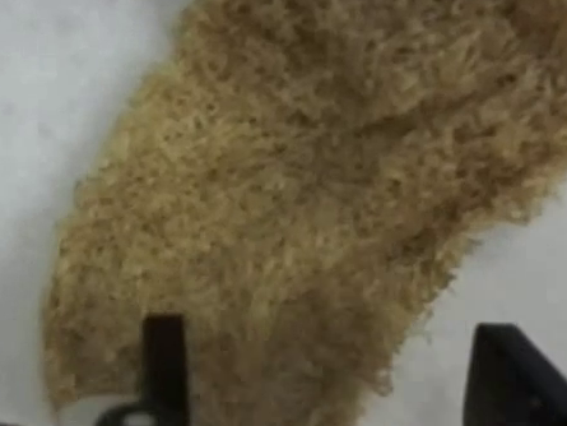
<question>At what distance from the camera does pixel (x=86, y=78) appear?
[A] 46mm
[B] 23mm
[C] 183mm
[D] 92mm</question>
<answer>C</answer>
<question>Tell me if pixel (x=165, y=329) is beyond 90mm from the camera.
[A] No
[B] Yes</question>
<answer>B</answer>
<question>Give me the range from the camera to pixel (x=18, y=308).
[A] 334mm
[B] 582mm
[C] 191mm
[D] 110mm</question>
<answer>C</answer>
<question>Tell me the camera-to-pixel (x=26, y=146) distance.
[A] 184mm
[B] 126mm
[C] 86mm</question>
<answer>A</answer>
